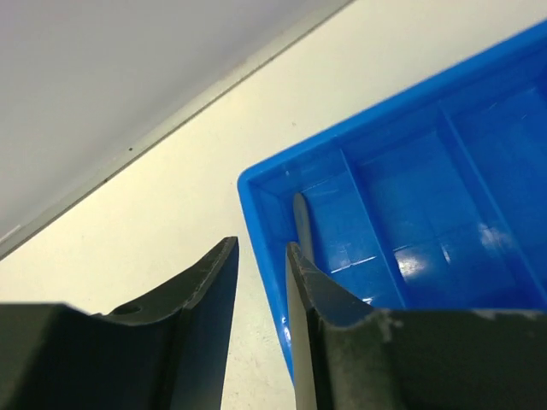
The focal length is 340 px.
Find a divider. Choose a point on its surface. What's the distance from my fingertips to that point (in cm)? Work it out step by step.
Where the fingertips would meet: at (260, 247), depth ≈ 14.9 cm
Divider: at (491, 213), depth ≈ 27.4 cm
Forward = object depth − fingertip depth = 27.4 − 14.9 = 12.5 cm
Right of the fingertips ≈ 18.6 cm
Down from the fingertips ≈ -1.4 cm
Distance = √(forward² + right² + down²) = √(12.5² + 18.6² + (-1.4)²) = 22.5 cm
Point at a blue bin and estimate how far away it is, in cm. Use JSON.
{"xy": [424, 188], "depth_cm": 30.4}
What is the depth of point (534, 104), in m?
0.28
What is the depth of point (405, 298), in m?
0.29
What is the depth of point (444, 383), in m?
0.03
